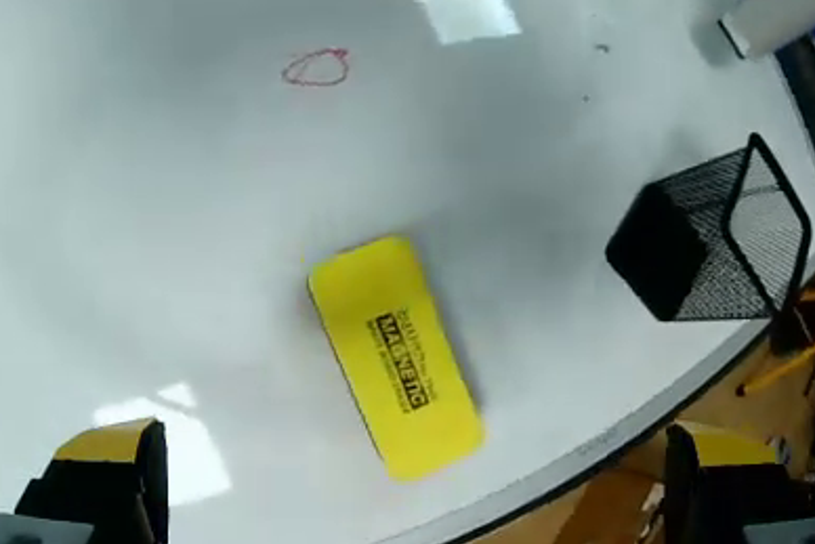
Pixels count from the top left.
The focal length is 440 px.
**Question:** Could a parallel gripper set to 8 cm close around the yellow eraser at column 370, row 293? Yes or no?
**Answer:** Yes

